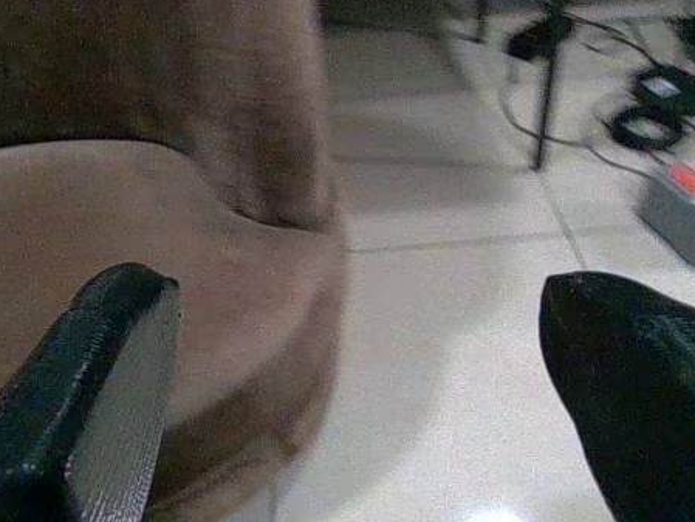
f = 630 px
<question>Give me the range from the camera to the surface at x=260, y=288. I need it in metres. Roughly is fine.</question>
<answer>Looks like 0.66 m.</answer>
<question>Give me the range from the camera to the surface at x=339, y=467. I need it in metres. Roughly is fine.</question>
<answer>Looks like 0.89 m.</answer>
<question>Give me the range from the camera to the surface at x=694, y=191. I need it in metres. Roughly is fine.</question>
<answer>Looks like 1.03 m.</answer>
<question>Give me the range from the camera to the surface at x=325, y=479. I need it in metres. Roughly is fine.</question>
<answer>Looks like 0.88 m.</answer>
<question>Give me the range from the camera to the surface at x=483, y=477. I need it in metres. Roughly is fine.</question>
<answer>Looks like 0.86 m.</answer>
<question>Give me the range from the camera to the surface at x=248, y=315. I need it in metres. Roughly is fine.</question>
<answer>Looks like 0.64 m.</answer>
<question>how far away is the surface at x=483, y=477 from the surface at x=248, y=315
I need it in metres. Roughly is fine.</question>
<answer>Estimated: 0.43 m.</answer>
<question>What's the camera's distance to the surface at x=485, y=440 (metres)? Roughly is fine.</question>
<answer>The depth is 0.90 m.</answer>
